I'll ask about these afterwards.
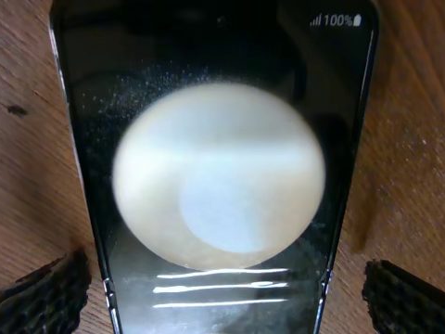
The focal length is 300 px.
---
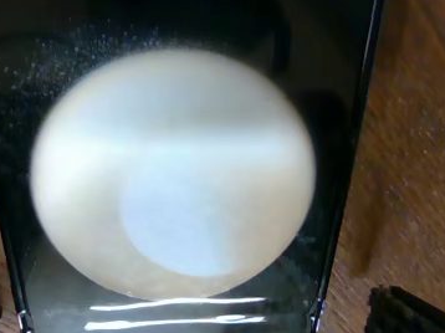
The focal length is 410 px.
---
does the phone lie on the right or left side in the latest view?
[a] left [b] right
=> [a] left
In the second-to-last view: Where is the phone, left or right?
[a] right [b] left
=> [b] left
